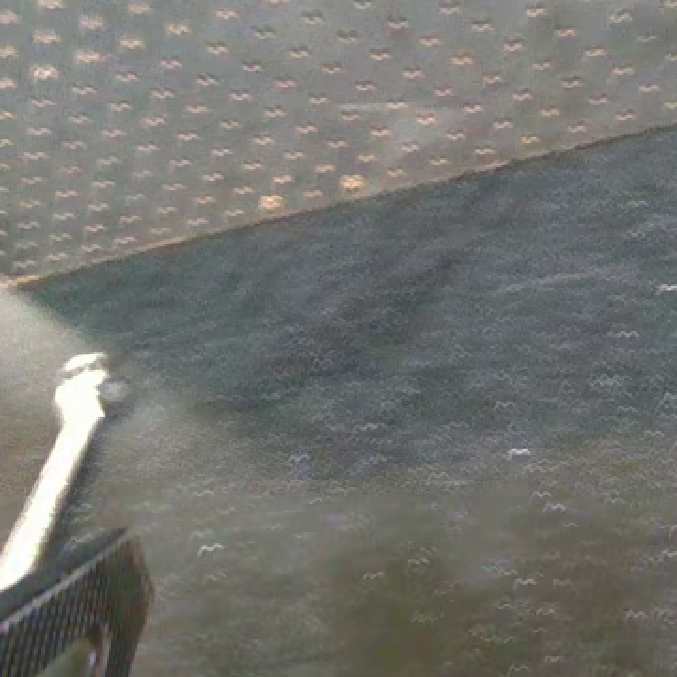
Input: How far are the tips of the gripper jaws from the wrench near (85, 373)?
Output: 30.2cm
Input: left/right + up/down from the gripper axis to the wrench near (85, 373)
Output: left 20.0cm and down 9.1cm
